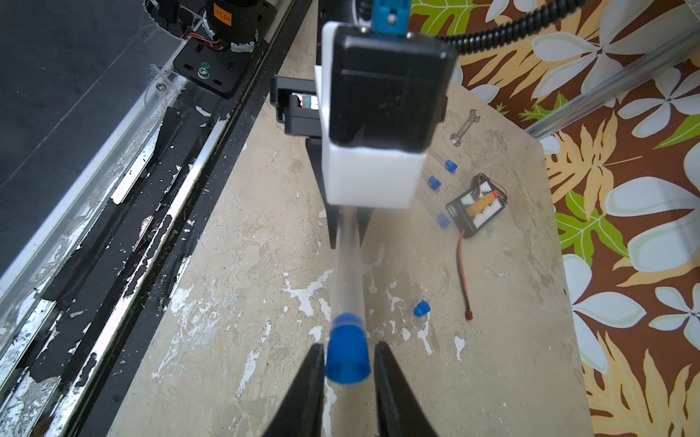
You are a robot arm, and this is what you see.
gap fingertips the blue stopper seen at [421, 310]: 11.0 in
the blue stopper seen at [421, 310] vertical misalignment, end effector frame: down by 6.9 in
